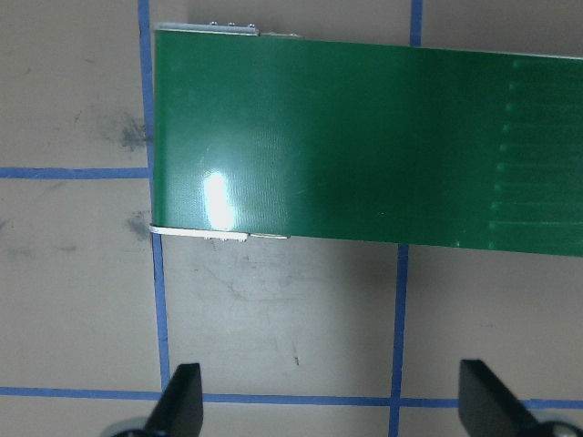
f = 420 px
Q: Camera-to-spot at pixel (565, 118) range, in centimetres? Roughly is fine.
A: The depth is 33 centimeters.
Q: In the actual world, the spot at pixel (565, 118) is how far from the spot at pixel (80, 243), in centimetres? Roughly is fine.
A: About 45 centimeters apart.
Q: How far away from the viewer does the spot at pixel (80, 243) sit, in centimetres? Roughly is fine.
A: 42 centimeters or so.
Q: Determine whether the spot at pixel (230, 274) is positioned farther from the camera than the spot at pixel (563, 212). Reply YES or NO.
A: YES
